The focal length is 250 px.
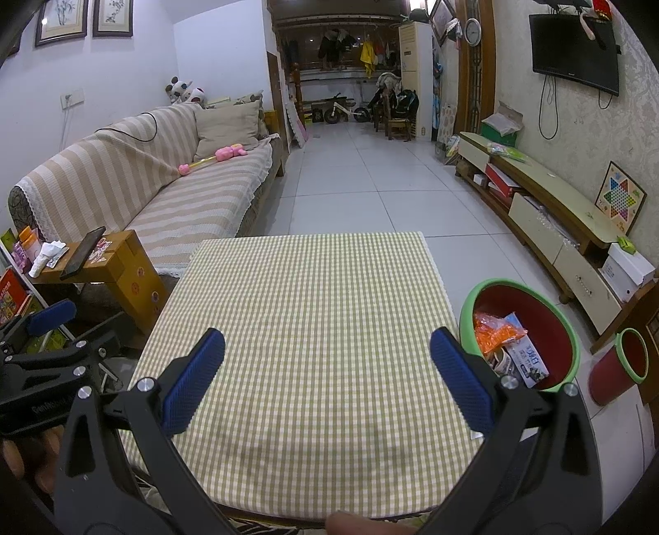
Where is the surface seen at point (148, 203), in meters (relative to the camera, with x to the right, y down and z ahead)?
(-0.921, -0.283, 1.044)

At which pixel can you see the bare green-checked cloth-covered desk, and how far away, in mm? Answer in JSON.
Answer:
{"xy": [313, 313], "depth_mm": 413}

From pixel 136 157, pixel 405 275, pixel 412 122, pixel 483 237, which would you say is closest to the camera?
pixel 405 275

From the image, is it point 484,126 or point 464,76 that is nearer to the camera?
point 484,126

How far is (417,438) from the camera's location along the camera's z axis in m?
0.242

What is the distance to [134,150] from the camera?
868 mm

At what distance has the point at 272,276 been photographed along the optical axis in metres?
0.488

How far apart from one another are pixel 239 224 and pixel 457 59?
9.484 feet

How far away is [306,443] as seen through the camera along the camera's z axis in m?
0.251

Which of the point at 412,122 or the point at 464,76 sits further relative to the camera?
the point at 412,122

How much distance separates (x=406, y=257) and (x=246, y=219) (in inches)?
28.50

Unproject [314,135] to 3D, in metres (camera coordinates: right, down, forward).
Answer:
(-0.198, -1.813, 3.403)

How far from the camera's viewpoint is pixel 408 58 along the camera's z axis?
2.365 meters

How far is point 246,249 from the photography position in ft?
1.860

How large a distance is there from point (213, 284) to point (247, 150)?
1.327m

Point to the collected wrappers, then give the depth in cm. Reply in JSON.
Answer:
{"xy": [510, 347], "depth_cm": 34.6}

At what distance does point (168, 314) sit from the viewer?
418 mm

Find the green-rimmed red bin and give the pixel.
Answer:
(571, 333)

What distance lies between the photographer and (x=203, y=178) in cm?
119.4

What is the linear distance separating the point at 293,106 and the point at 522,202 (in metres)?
2.857
